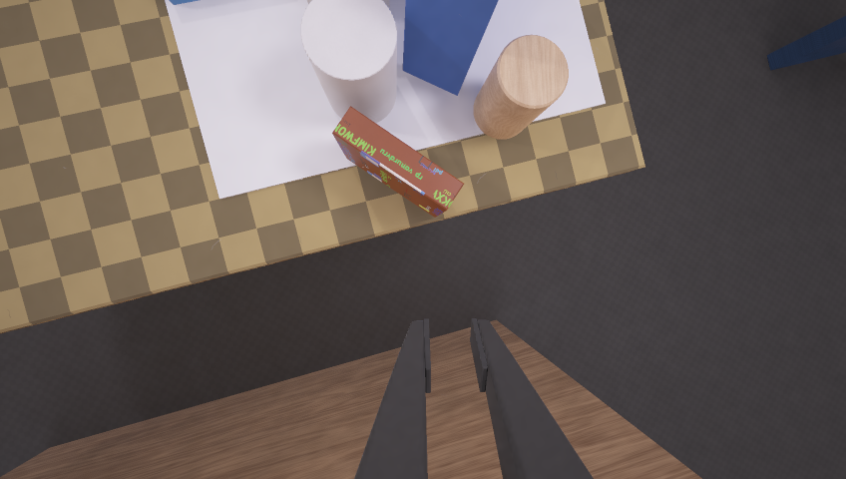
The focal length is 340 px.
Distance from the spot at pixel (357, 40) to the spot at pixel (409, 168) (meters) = 0.071
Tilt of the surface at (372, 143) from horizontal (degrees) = 0
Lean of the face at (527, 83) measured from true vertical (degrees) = 90
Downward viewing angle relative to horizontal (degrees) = 85
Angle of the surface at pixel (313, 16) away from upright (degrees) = 90
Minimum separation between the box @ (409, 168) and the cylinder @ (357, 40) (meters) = 0.009
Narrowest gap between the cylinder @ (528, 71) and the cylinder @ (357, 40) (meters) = 0.057
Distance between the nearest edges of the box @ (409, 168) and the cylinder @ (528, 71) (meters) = 0.055
